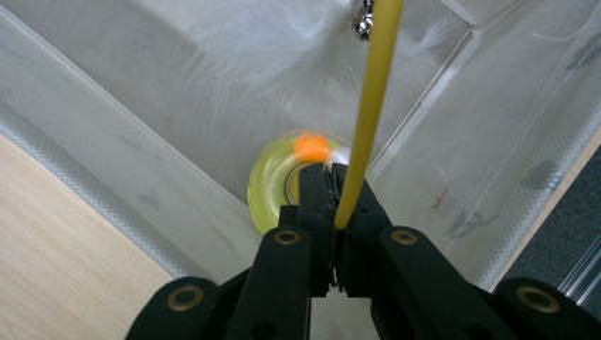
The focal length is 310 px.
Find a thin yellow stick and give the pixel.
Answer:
[372,92]

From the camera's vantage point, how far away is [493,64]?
0.208 m

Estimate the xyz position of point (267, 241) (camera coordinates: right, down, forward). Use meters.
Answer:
(-0.008, 0.017, 0.073)

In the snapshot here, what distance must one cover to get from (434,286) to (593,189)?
1210 millimetres

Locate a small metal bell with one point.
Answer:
[364,23]

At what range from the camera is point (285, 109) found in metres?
0.286

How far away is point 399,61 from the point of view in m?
0.290

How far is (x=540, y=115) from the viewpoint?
0.120m

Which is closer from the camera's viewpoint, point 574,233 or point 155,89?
point 155,89

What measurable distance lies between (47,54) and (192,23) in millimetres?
134

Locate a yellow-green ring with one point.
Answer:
(274, 189)

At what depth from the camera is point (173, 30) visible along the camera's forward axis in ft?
0.943

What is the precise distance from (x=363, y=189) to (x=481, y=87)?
15.9cm

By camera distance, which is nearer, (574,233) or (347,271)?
(347,271)

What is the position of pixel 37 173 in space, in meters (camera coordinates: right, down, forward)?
(-0.246, 0.004, 0.286)

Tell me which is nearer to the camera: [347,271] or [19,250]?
[347,271]

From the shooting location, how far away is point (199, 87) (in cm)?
28.5

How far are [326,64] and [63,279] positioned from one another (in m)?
0.315

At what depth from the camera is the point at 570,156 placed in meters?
0.096

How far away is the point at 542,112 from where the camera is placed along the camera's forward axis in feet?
0.396
